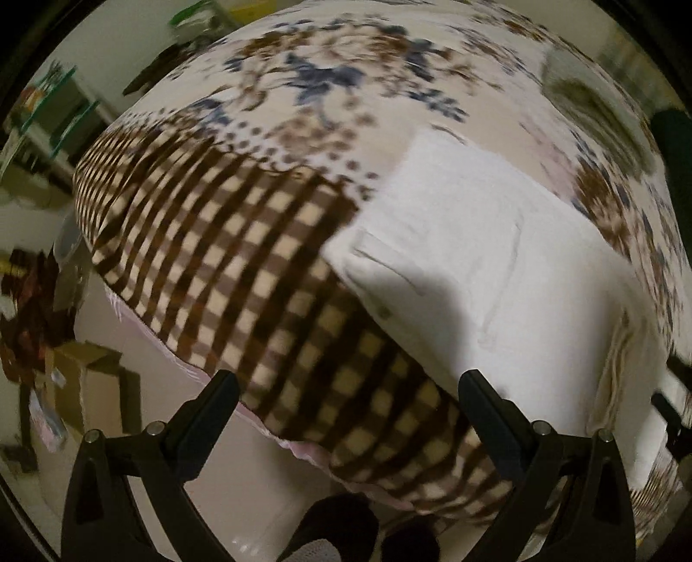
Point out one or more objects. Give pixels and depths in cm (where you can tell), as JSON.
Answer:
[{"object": "glass-shelved rack", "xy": [52, 108]}, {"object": "dark green garment", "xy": [674, 143]}, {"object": "white pants", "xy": [484, 259], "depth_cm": 18.3}]

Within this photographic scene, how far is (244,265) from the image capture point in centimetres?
19.6

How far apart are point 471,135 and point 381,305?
220 millimetres

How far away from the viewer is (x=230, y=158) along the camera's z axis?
0.733 ft

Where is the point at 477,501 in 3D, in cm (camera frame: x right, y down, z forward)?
(11.0, 17.6, 15.2)

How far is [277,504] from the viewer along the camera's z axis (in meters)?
0.59

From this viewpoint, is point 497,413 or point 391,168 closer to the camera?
point 497,413

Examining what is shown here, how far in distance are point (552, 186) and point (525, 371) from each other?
0.703 feet

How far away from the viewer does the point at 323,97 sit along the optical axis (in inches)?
9.57

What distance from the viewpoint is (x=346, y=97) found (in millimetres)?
243

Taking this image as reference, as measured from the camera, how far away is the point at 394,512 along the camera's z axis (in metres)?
0.51

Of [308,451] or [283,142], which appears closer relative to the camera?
[308,451]

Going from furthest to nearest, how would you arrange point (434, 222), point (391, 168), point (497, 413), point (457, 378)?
point (391, 168)
point (434, 222)
point (457, 378)
point (497, 413)

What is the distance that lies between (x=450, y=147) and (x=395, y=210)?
107 mm

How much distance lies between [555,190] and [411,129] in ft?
0.58

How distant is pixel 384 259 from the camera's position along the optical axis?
177 mm

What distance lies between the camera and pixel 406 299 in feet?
0.57

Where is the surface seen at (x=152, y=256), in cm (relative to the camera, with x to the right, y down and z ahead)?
(-19.6, -3.8, 21.0)
